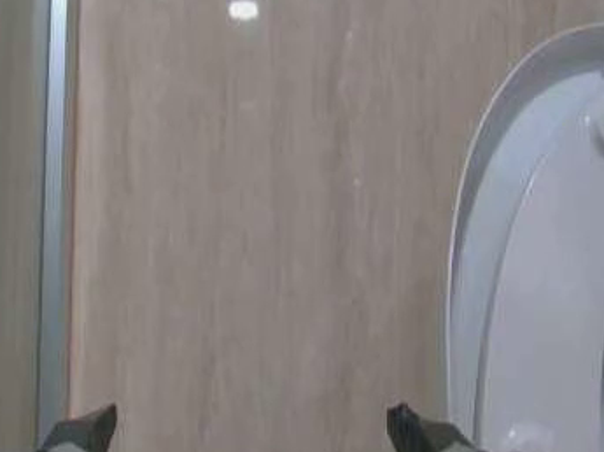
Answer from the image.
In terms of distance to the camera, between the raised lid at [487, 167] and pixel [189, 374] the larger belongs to pixel [189, 374].
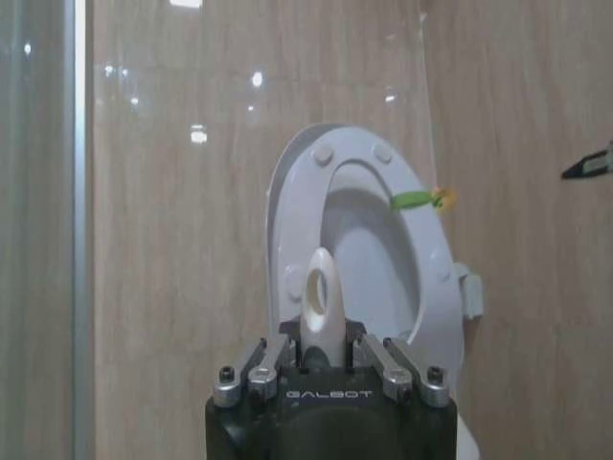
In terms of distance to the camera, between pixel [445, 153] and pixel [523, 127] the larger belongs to pixel [445, 153].
